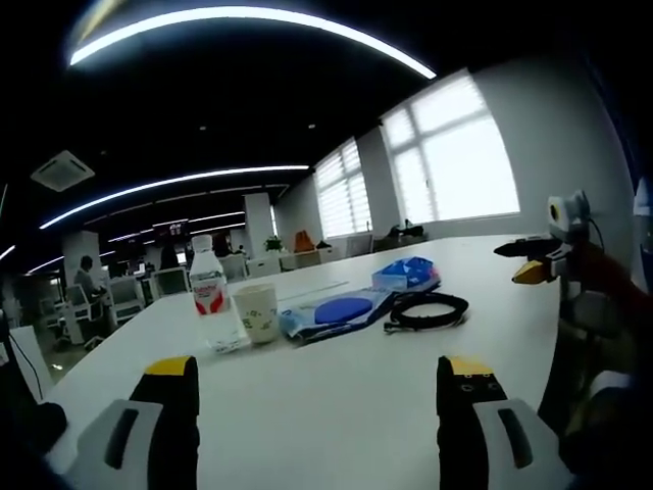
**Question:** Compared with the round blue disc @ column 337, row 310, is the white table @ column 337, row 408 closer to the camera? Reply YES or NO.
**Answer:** YES.

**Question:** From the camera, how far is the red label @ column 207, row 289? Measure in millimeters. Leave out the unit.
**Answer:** 275

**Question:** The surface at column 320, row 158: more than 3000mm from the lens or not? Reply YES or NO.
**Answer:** YES.

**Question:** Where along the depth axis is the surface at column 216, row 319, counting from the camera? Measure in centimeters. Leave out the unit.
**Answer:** 28.2

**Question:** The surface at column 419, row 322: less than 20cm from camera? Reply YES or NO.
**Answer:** NO.

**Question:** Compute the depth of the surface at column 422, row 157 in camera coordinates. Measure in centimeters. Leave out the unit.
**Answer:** 242.4

